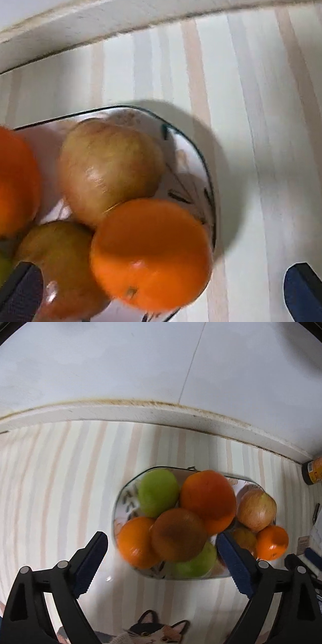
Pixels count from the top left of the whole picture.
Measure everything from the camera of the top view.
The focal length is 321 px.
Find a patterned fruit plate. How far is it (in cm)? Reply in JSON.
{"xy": [195, 158], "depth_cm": 19.5}
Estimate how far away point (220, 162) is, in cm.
22.0
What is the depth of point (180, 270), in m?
0.141
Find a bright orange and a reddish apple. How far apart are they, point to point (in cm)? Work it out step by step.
Bright orange: at (151, 253), depth ~ 14.1 cm
Reddish apple: at (110, 170), depth ~ 16.6 cm
Offset in the image plane ~ 4.4 cm
Depth offset = 16.6 - 14.1 = 2.5 cm
Straight-line distance = sqrt(offset in the image plane**2 + depth offset**2) = sqrt(4.4**2 + 2.5**2) = 5.1 cm
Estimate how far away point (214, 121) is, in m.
0.229
